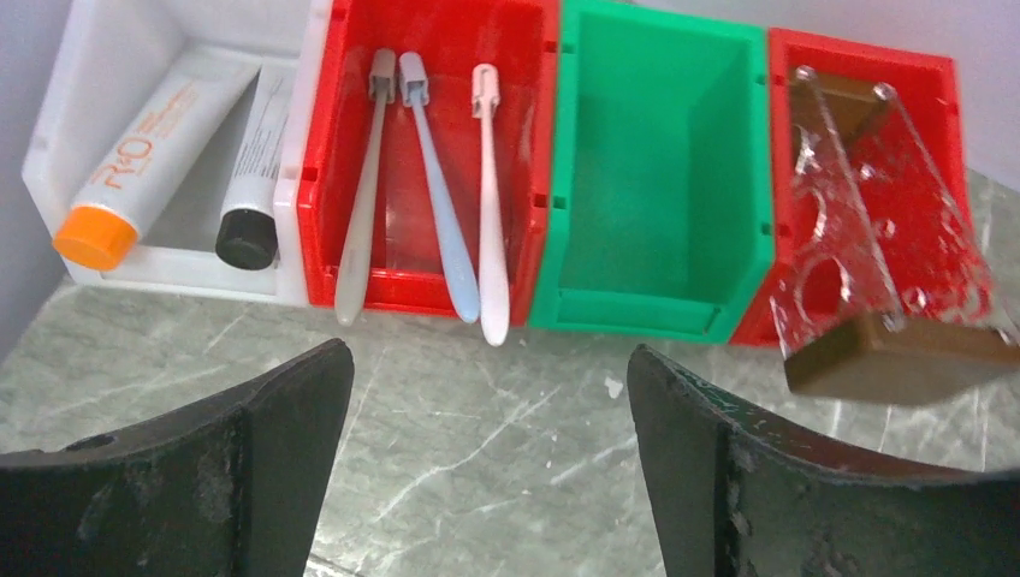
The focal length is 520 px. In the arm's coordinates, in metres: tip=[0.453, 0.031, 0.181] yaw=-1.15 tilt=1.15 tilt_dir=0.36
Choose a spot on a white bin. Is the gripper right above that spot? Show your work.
White bin: at (125, 35)
Spot straight below the gripper: (461, 390)
Offset right in the image ≈ -0.188 m
Offset up in the image ≈ 0.178 m
Image right, in the arm's axes = (cos(yaw), sin(yaw)) = (cos(-1.15), sin(-1.15)) = (0.408, -0.913)
Image up, in the arm's axes = (-sin(yaw), cos(yaw)) = (0.913, 0.408)
Move = offset right · image right + offset up · image up = -0.188 · (0.408, -0.913) + 0.178 · (0.913, 0.408) = (0.086, 0.244) m
Goal = tip + move = (0.453, 0.031) + (0.086, 0.244) = (0.539, 0.275) m
Length of the move = √(0.086² + 0.244²) = 0.259 m
Lined up (within 0.02 m)? 0.259 ≥ 0.02, so no
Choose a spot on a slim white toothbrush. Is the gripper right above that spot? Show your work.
Slim white toothbrush: at (355, 259)
Spot straight below the gripper: (461, 390)
Offset right in the image ≈ -0.060 m
Offset up in the image ≈ 0.063 m
Image right, in the arm's axes = (cos(yaw), sin(yaw)) = (cos(-1.15), sin(-1.15)) = (0.408, -0.913)
Image up, in the arm's axes = (-sin(yaw), cos(yaw)) = (0.913, 0.408)
Move = offset right · image right + offset up · image up = -0.060 · (0.408, -0.913) + 0.063 · (0.913, 0.408) = (0.033, 0.080) m
Goal = tip + move = (0.453, 0.031) + (0.033, 0.080) = (0.486, 0.111) m
Length of the move = √(0.033² + 0.080²) = 0.087 m
Lined up (within 0.02 m)? 0.087 ≥ 0.02, so no
